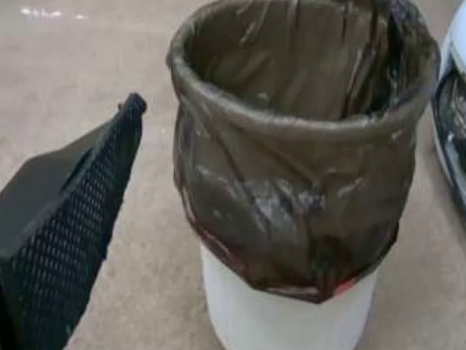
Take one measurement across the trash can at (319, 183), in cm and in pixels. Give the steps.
Actual size ≈ 21.5 cm
Edge pixels: (179, 191), (411, 178)
Size in the image = √((411 - 179)² + (191 - 178)²) = 232 px
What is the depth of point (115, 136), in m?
0.10
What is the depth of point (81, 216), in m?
0.09
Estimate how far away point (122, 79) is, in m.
0.90
